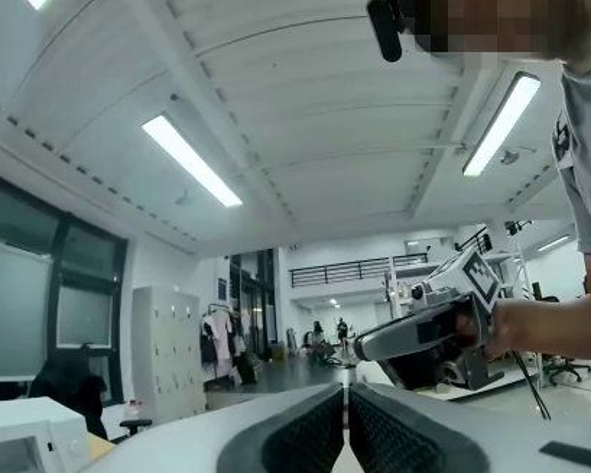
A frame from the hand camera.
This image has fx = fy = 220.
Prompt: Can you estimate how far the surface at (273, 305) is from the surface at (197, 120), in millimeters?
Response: 4092 mm or so.

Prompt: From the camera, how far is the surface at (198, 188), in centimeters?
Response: About 271.6 cm.

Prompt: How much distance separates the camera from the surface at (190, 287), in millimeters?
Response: 3731 mm from the camera.

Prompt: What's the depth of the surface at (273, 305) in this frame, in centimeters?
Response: I'd say 498.6 cm.

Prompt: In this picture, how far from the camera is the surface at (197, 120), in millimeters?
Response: About 1851 mm from the camera.

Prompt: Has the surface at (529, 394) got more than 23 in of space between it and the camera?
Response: Yes.

